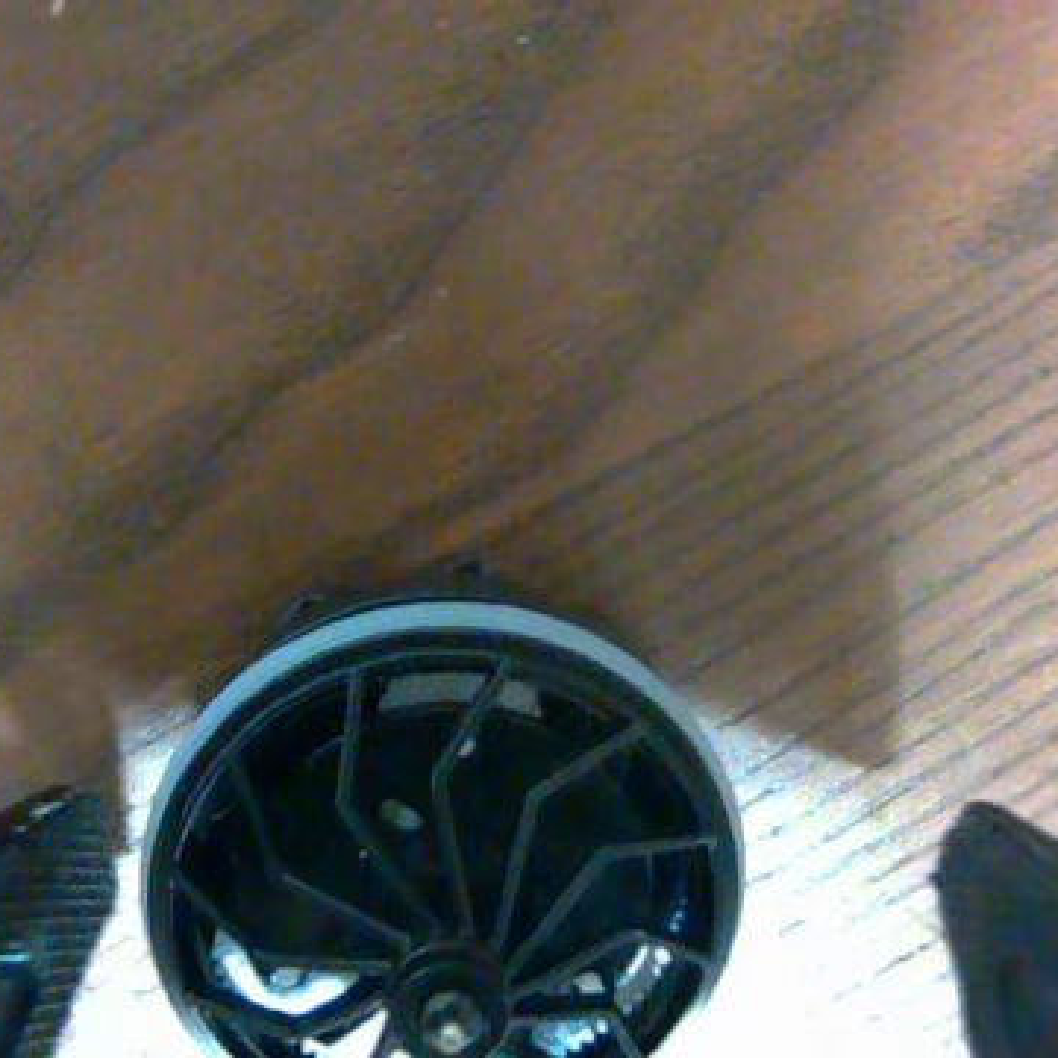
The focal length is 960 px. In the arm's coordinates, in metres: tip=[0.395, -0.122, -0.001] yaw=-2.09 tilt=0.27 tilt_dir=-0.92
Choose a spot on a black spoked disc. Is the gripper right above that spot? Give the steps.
Black spoked disc: pixel (439, 794)
Going straight down, the gripper lands at: (512, 875)
Gap right in the image ~ -0.008 m
Gap up in the image ~ 0.016 m
Image right, in the arm's axes = (cos(yaw), sin(yaw)) = (cos(-2.09), sin(-2.09)) = (-0.496, -0.868)
Image up, in the arm's axes = (-sin(yaw), cos(yaw)) = (0.868, -0.496)
Move = gap right * image right + gap up * image up = -0.008 * (-0.496, -0.868) + 0.016 * (0.868, -0.496) = (0.018, -0.001) m
Target = tip + move = (0.395, -0.122) + (0.018, -0.001) = (0.413, -0.123) m
Distance to move = sqrt(0.018**2 + (-0.001)**2) = 0.018 m
Lined up (within 0.02 m)? 0.018 < 0.02, so yes
